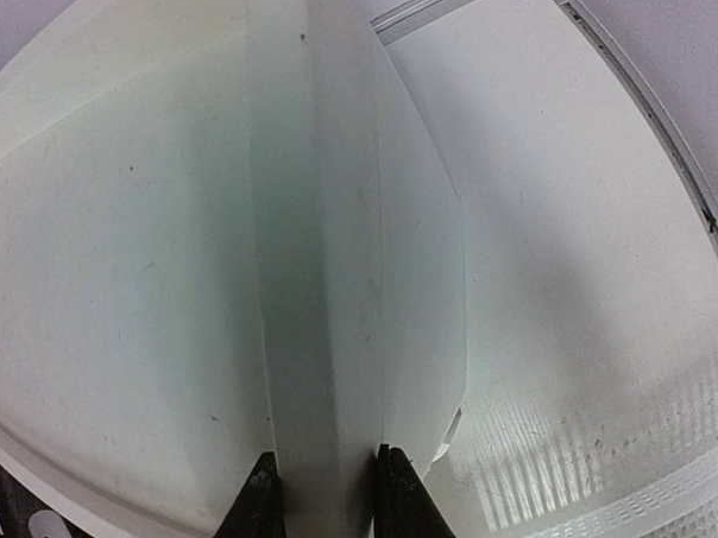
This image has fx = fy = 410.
- alignment offset from the tool axis to the basket at (586,476): 20.5 centimeters right and 17.6 centimeters down.
- the basket at (586,476) depth (from camera): 25.1 centimeters.
